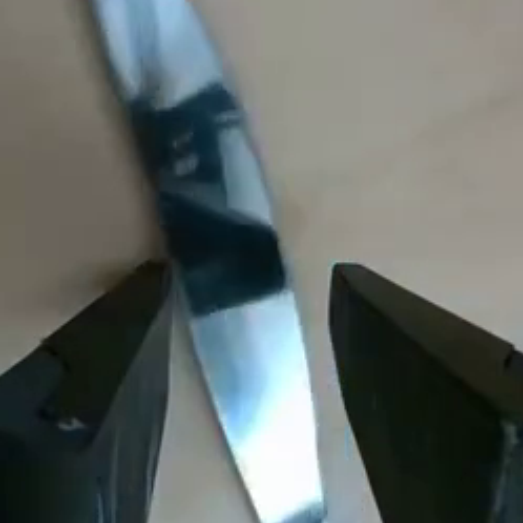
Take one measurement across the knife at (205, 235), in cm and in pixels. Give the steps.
Actual size ≈ 1.9 cm
Opposite edges: (166, 248), (274, 215)
Apparent size = √((274 - 166)² + (248 - 215)²) = 113 px
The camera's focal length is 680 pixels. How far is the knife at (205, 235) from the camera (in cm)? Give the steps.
Depth = focal length · actual size / apparent size = 680 · 1.9 / 113 = 11.4 cm
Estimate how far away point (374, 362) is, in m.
0.08
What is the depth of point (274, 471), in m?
0.13
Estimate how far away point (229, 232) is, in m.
0.11
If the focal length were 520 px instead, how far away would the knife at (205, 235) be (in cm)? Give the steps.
Depth = focal length · actual size / apparent size = 520 · 1.9 / 113 = 8.7 cm
